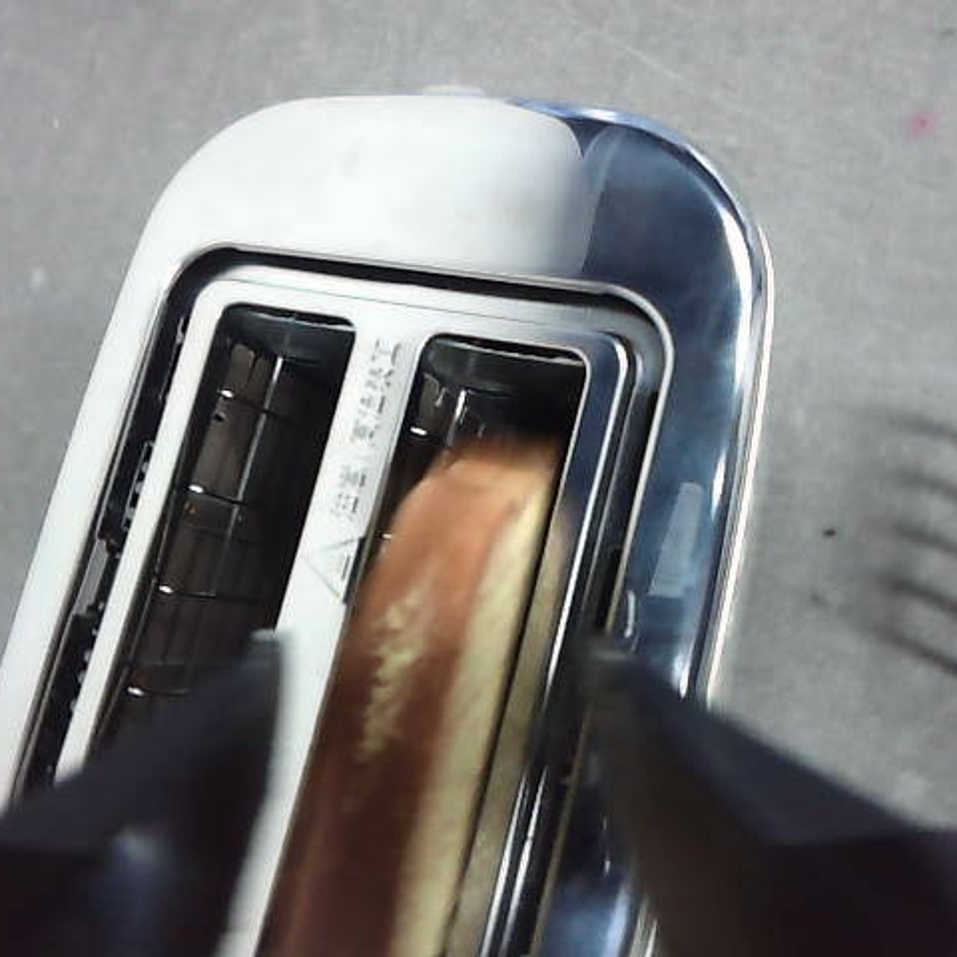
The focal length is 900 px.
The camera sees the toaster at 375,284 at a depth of 20.7 cm.
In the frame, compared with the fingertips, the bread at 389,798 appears lower.
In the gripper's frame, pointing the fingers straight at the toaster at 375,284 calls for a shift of 1.4 cm to the left and 4.1 cm up.
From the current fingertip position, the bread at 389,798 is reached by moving 0.9 cm to the left, 5.0 cm down and 3.1 cm forward.
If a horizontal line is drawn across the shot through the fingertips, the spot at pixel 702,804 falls below it.
